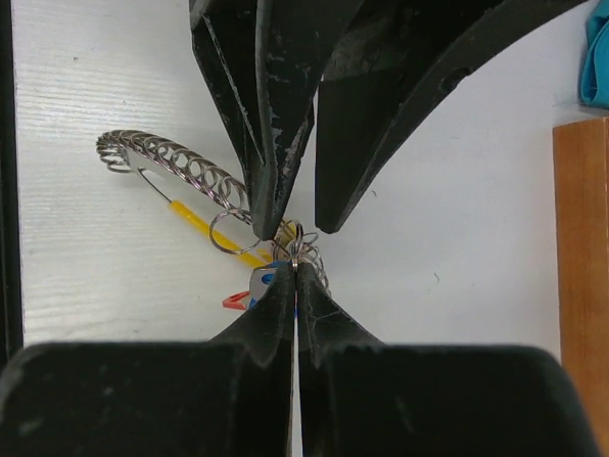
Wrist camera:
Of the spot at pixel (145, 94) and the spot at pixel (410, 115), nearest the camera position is the spot at pixel (410, 115).
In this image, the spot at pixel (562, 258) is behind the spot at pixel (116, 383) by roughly 355 mm.
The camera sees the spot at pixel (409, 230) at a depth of 332 mm.
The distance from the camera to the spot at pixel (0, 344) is 236 mm.
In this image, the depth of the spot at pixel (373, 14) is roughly 118 mm.
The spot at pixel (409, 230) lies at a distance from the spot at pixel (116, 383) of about 318 mm.
